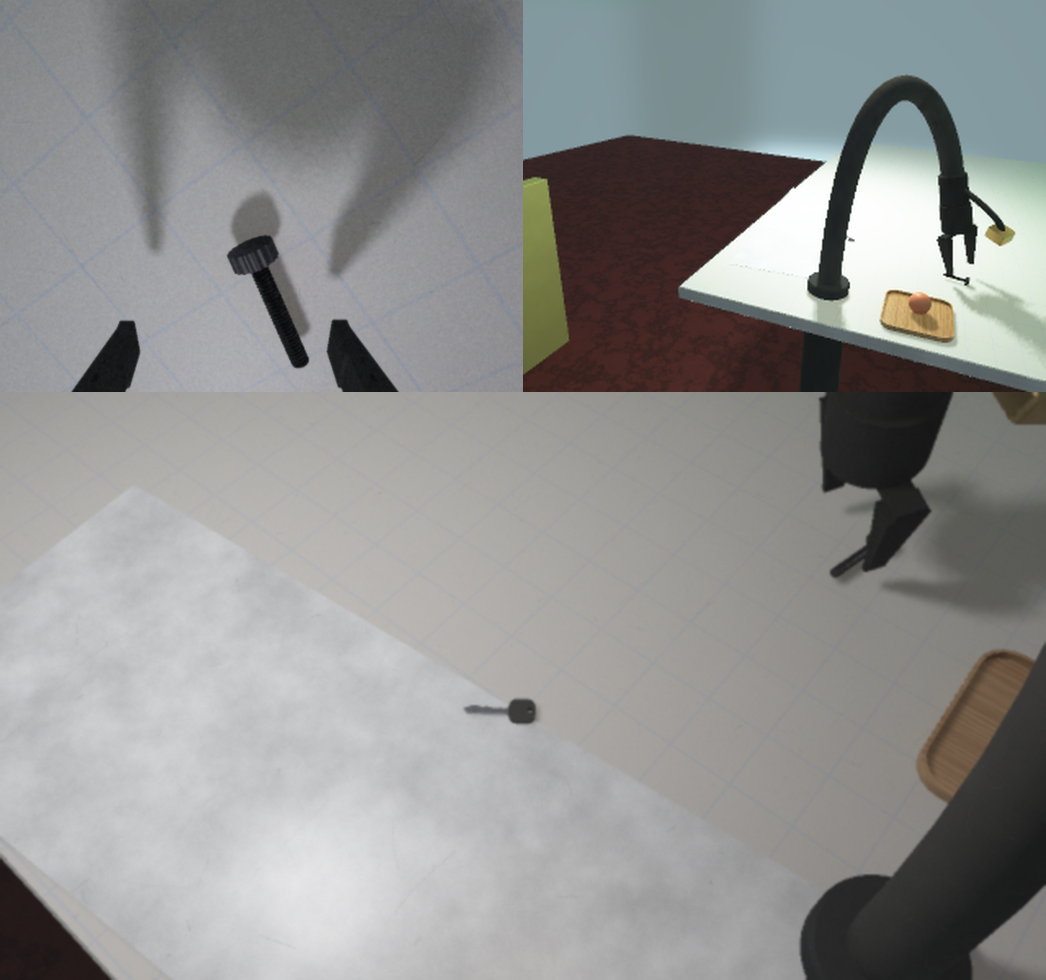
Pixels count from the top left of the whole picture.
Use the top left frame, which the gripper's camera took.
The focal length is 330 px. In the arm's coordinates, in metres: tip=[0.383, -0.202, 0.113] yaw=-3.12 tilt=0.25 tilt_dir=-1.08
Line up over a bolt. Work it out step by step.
Bolt: pixel (254, 260)
Spot straight below the gripper: (239, 298)
Offset right in the image: about 0.008 m
Offset up in the image: about 0.027 m
Image right, in the arm's axes = (cos(yaw), sin(yaw)) = (cos(-3.12), sin(-3.12)) = (-1.000, -0.022)
Image up, in the arm's axes = (-sin(yaw), cos(yaw)) = (0.022, -1.000)
Move = offset right * image right + offset up * image up = 0.008 * (-1.000, -0.022) + 0.027 * (0.022, -1.000) = (-0.007, -0.027) m
Goal = tip + move = (0.383, -0.202) + (-0.007, -0.027) = (0.376, -0.229) m
Length of the move = sqrt((-0.007)^2 + (-0.027)^2) = 0.028 m
Lined up already (within 0.02 m)? 0.028 >= 0.02, so no
